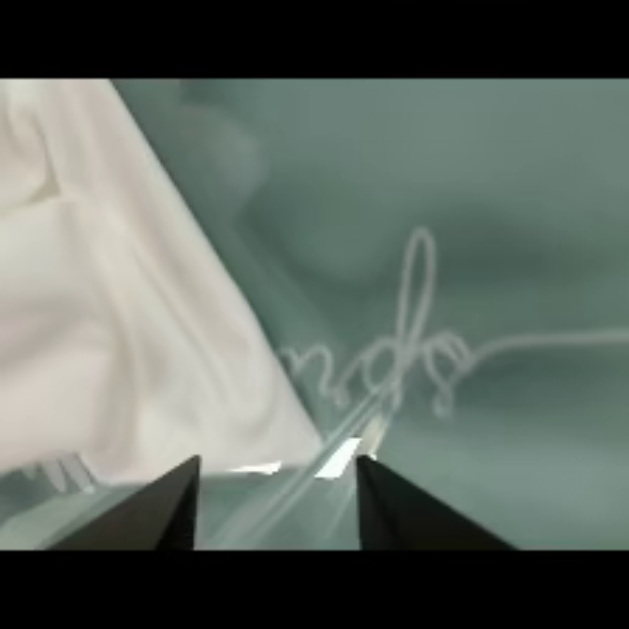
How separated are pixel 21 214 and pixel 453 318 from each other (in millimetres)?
153

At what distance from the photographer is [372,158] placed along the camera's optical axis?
0.16m

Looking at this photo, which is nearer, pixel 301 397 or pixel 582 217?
pixel 582 217

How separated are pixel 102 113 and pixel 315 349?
0.319 ft

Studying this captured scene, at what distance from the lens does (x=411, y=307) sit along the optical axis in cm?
16.8

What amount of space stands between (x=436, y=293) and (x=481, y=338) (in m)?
0.02

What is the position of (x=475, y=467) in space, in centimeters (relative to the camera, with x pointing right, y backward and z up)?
(5.6, -17.9, -3.3)

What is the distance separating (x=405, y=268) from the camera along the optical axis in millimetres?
164

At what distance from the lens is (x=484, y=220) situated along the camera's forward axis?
0.15 metres

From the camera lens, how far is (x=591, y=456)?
15.8cm

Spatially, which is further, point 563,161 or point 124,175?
point 124,175

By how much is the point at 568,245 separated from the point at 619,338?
2.4 cm

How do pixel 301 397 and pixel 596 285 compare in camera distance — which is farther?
pixel 301 397

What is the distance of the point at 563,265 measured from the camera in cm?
14.3

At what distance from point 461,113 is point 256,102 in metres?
0.05

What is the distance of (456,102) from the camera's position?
140 millimetres

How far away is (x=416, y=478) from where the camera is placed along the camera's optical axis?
0.630 ft

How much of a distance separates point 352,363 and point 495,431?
43mm

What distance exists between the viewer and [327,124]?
0.16 metres

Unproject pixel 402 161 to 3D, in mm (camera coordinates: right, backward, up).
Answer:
(31, -152, 44)

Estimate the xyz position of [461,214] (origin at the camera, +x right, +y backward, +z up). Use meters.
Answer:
(0.044, -0.150, 0.031)
